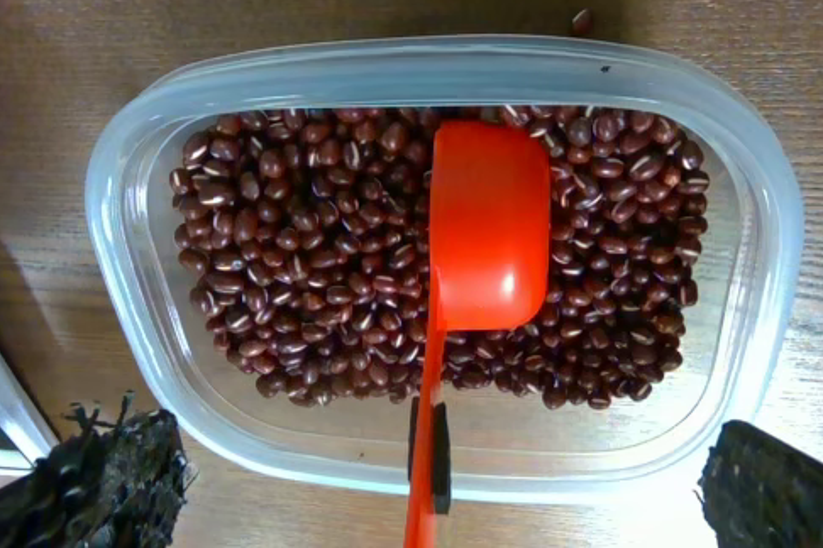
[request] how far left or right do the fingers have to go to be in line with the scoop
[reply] 8 millimeters to the right
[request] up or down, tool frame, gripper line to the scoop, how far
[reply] 32 millimeters up
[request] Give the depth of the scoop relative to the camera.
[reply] approximately 131 millimeters
